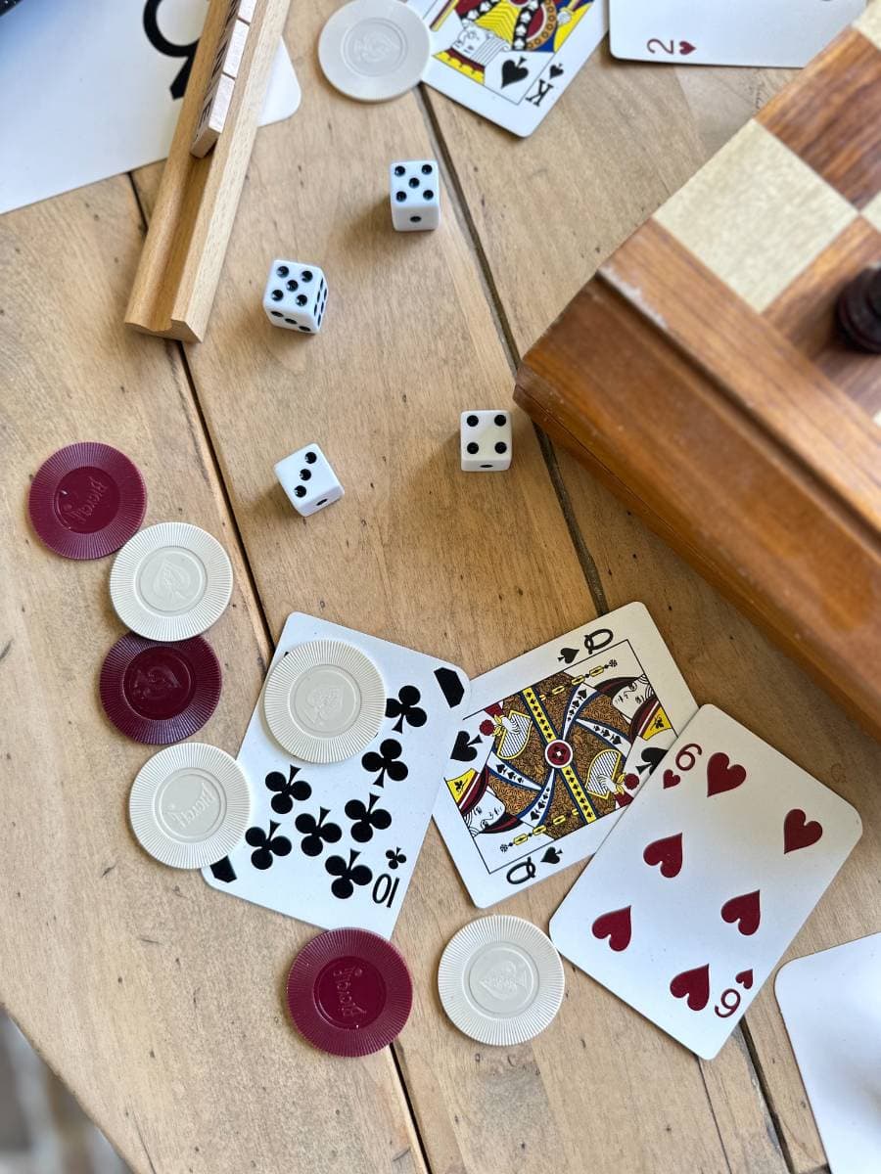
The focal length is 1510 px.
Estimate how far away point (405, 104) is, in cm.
48.7
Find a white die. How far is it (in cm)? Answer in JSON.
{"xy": [307, 480], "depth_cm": 46.1}
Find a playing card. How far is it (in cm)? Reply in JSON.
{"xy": [706, 881], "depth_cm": 46.0}
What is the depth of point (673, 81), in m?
0.483
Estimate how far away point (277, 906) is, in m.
0.458
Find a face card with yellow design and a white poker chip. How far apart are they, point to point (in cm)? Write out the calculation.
Face card with yellow design: pixel (557, 751), depth ≈ 46.3 cm
White poker chip: pixel (500, 980), depth ≈ 45.4 cm
Difference across the image ≈ 7.0 cm
Depth difference = 46.3 − 45.4 = 0.9 cm
Total distance = √(difference across the image² + depth difference²) = √(7.0² + 0.9²) = 7.1 cm
